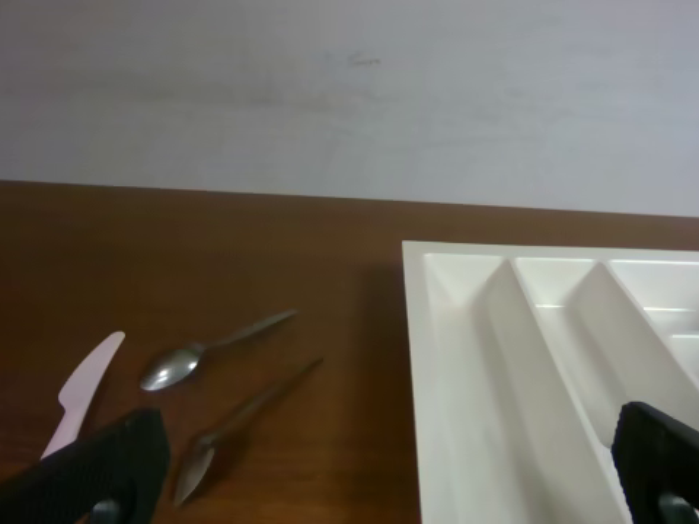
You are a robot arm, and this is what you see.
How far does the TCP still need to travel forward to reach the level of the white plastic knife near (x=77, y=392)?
Approximately 17.3 cm.
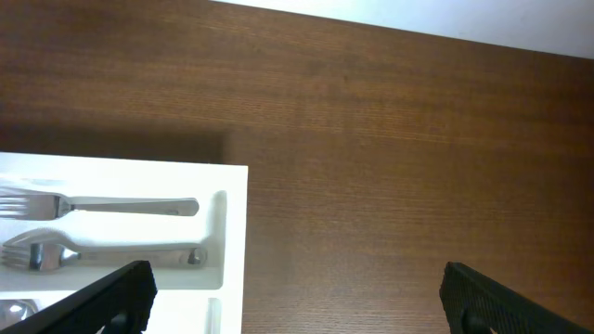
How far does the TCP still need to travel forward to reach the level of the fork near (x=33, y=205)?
Approximately 17.8 cm.
